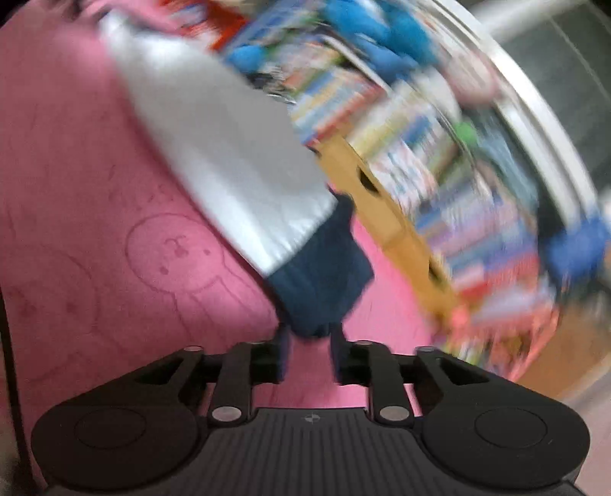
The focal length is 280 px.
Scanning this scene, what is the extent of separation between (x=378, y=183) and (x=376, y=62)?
0.280 metres

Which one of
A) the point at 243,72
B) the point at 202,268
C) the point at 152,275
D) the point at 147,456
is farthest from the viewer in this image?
the point at 243,72

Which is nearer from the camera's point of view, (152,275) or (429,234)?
(152,275)

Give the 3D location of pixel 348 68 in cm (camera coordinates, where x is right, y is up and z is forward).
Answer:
(7.9, 42.0, 52.6)

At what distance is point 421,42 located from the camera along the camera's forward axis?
0.448 meters

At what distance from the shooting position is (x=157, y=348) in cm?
10.6

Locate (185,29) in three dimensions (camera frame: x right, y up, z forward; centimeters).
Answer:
(-32.2, 59.1, 50.2)

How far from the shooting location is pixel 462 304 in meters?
0.561

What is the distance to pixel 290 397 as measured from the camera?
15.8 centimetres

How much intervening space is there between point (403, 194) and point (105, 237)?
1.729 ft

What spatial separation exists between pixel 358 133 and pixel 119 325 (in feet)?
2.003

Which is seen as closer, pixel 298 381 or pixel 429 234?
pixel 298 381

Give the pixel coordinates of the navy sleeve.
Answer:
[325,279]

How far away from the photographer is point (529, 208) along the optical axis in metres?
0.546

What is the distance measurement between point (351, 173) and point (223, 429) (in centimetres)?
54.7

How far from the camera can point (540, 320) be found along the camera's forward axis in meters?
0.356

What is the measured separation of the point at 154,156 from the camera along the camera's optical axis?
17.1cm

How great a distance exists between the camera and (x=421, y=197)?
0.535 meters
